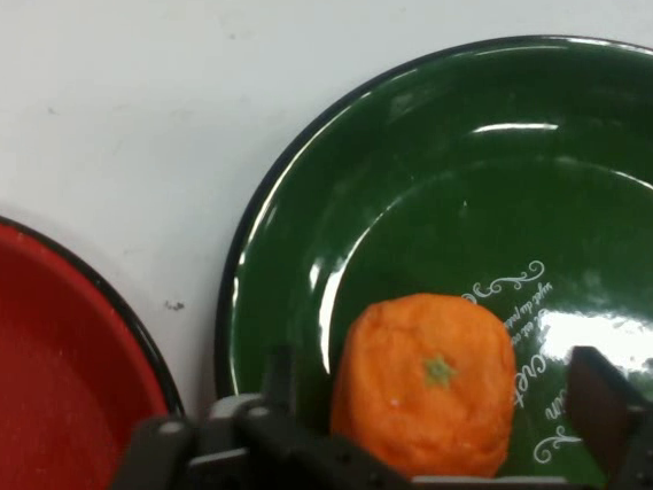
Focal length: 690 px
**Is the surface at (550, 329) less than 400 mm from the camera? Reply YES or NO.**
YES

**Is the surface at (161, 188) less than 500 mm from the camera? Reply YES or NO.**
YES

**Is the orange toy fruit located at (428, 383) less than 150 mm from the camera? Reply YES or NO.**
NO

